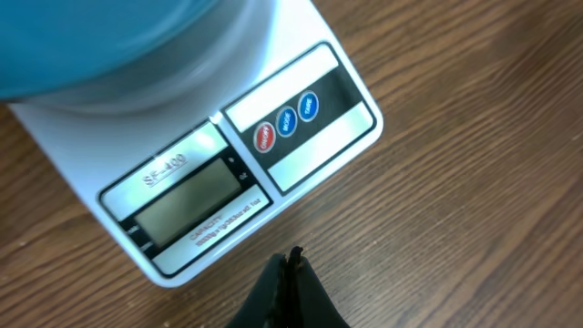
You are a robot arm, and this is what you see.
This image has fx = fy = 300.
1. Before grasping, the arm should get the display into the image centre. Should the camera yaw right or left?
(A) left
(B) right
A
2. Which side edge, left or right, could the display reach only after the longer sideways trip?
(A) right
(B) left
A
